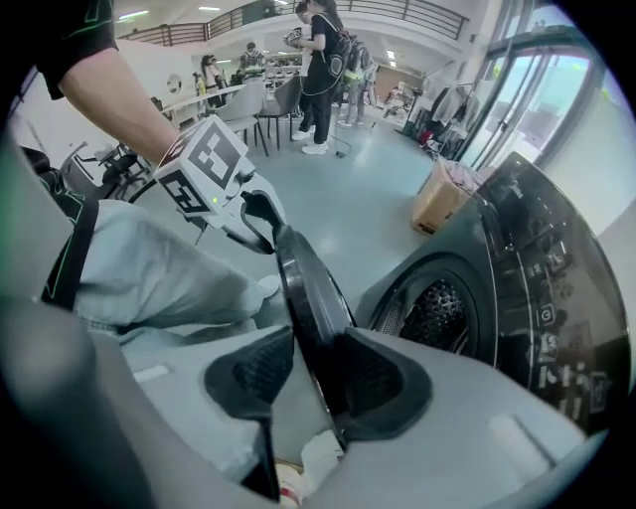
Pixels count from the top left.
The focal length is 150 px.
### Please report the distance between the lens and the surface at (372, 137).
The depth is 204.8 centimetres.

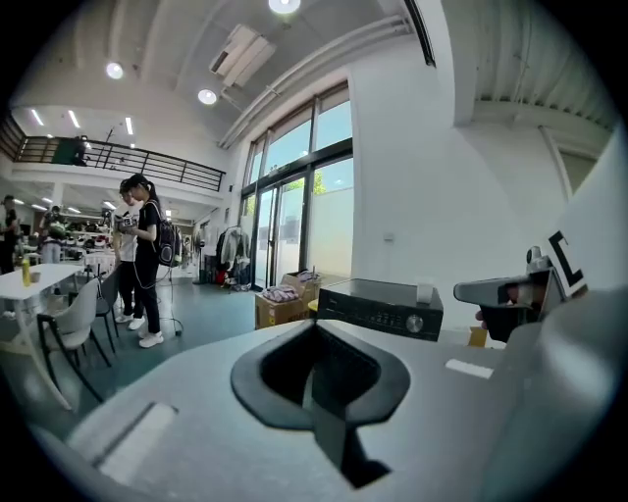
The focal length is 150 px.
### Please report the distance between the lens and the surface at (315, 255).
The depth is 224.5 centimetres.

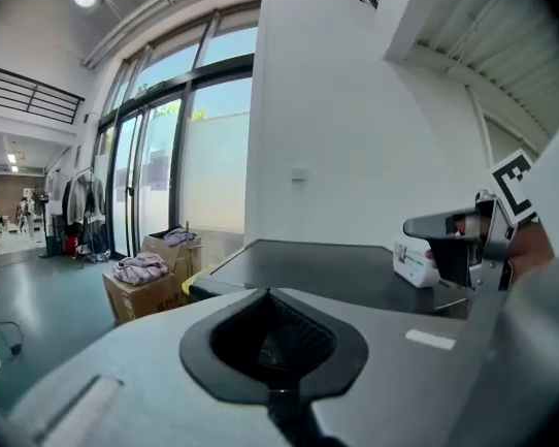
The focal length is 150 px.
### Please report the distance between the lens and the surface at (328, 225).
The depth is 104.1 centimetres.

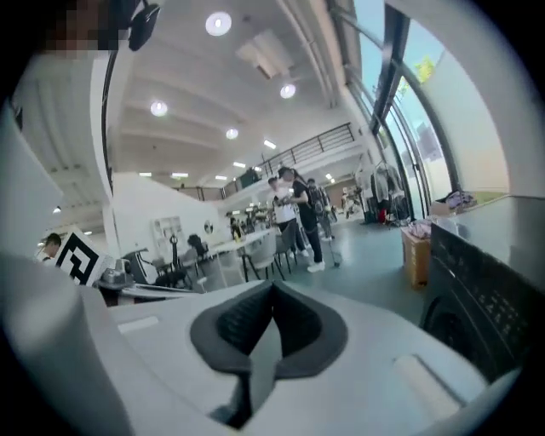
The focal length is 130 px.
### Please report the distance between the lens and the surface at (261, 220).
The depth is 439.0 centimetres.

